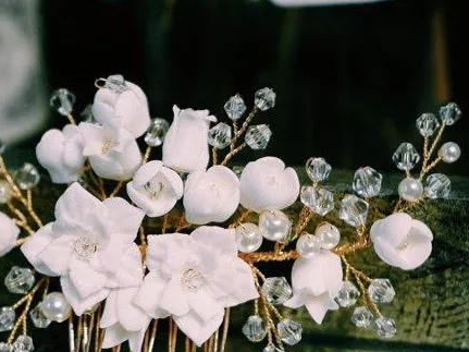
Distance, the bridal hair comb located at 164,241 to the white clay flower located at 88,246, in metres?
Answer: 0.020 m
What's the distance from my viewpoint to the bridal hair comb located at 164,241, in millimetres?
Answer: 331 mm
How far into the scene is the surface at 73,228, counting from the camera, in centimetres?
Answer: 33.6 cm
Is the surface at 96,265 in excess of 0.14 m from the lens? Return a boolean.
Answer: true
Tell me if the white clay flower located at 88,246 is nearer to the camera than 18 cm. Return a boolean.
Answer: false
